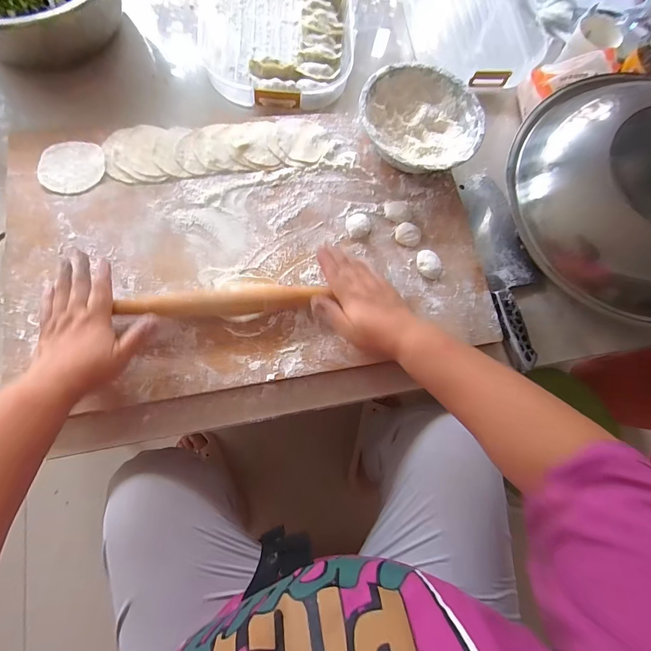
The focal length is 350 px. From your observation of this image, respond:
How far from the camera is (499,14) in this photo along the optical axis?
60.1cm

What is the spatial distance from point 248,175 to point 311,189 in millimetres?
84

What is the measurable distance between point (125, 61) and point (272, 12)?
238 millimetres

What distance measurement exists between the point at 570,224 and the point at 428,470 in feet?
1.120

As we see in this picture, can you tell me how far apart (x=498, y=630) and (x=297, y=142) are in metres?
0.513

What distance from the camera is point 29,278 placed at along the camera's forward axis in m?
0.385

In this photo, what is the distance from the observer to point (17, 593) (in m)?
0.658

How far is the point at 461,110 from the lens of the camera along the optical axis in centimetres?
47.3

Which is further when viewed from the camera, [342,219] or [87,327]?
[342,219]

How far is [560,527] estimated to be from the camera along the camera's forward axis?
0.755 feet

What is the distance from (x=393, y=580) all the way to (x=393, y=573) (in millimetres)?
10

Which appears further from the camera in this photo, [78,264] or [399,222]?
[399,222]

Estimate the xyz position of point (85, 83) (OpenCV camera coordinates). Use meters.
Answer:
(-0.335, -0.338, 0.486)

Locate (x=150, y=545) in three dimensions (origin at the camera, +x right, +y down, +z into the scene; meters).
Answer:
(-0.188, 0.235, 0.372)

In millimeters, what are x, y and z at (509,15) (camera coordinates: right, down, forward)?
(318, -537, 601)

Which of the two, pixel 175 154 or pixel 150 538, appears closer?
pixel 150 538

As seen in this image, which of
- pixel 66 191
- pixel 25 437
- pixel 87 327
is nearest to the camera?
pixel 25 437

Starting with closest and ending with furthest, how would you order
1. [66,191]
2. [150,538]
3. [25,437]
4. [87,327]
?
1. [25,437]
2. [87,327]
3. [150,538]
4. [66,191]

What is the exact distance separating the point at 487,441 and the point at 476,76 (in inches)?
21.39

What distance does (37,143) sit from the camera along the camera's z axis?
0.426 meters

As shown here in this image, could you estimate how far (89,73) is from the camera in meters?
0.487

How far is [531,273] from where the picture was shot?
47.8 centimetres

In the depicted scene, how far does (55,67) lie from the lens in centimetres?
47.3
